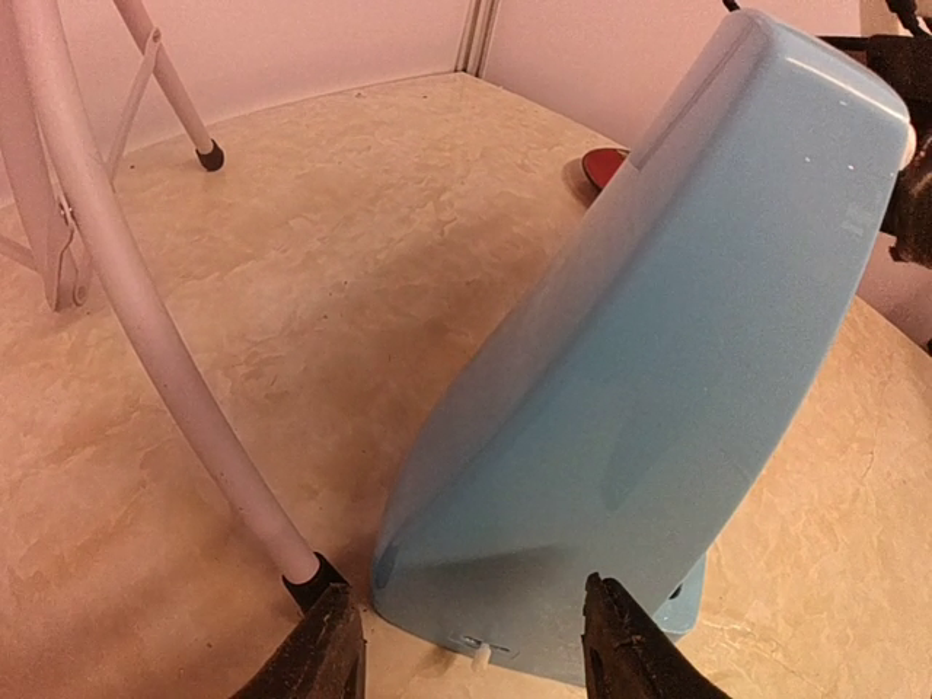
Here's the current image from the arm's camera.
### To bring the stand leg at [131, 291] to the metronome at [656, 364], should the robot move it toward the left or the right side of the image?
right

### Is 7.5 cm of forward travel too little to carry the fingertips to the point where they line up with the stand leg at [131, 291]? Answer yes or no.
no

